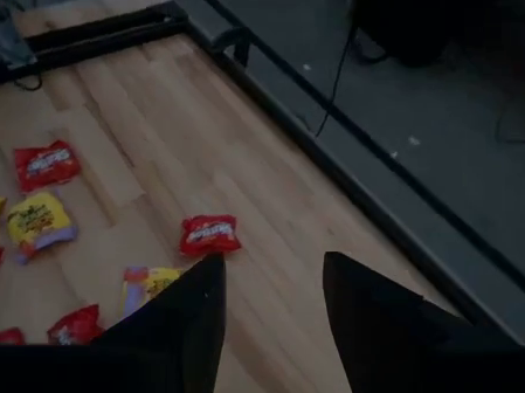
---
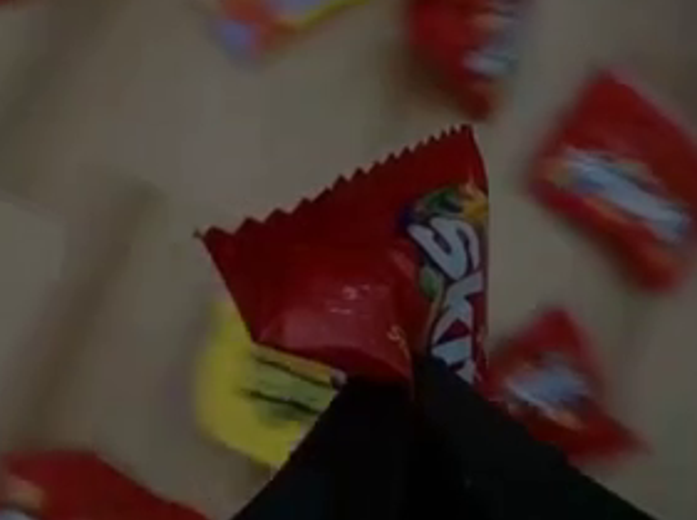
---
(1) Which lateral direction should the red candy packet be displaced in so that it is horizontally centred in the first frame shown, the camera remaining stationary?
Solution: right
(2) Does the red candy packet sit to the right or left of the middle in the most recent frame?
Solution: right
